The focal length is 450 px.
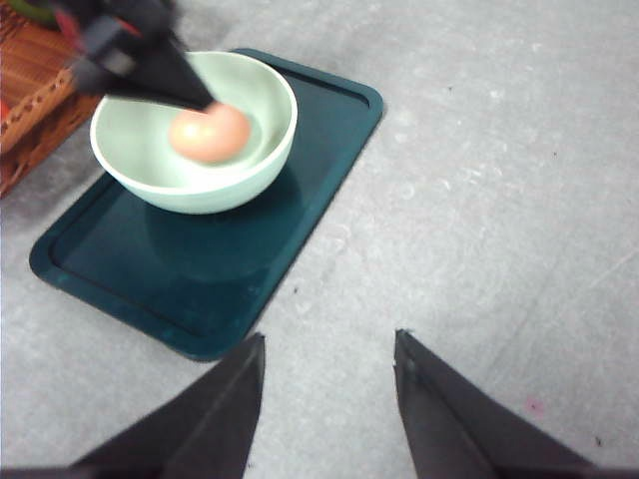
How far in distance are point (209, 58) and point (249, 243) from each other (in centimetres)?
14.1

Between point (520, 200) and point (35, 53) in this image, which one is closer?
point (520, 200)

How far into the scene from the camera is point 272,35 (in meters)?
0.45

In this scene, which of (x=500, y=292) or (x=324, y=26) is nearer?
(x=500, y=292)

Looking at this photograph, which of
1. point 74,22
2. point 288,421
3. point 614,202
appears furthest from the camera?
point 614,202

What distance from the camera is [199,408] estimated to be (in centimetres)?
8.4

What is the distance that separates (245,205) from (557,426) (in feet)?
0.80

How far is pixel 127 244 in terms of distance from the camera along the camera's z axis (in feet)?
1.03

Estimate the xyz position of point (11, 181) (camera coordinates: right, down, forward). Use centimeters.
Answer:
(-23.7, -4.3, 33.9)

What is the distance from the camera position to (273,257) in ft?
1.02

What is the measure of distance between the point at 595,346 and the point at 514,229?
0.305 ft

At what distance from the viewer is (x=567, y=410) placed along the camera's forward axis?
26.2cm

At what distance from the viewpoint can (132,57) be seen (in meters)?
0.24

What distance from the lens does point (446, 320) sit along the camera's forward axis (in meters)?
0.29

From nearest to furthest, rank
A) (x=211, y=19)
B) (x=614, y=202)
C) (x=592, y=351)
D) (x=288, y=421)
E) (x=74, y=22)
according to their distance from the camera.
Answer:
1. (x=74, y=22)
2. (x=288, y=421)
3. (x=592, y=351)
4. (x=614, y=202)
5. (x=211, y=19)

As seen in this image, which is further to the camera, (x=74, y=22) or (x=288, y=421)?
(x=288, y=421)

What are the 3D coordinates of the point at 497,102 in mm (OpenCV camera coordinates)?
(149, -120, 399)

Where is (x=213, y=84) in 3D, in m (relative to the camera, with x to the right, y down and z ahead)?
(-0.086, -0.116, 0.341)

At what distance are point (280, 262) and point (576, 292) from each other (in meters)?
0.20

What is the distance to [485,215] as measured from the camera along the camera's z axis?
1.097ft

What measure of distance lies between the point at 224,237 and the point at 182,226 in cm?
3.2

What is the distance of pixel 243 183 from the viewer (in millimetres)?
274

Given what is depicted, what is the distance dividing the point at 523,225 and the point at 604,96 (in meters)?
0.17
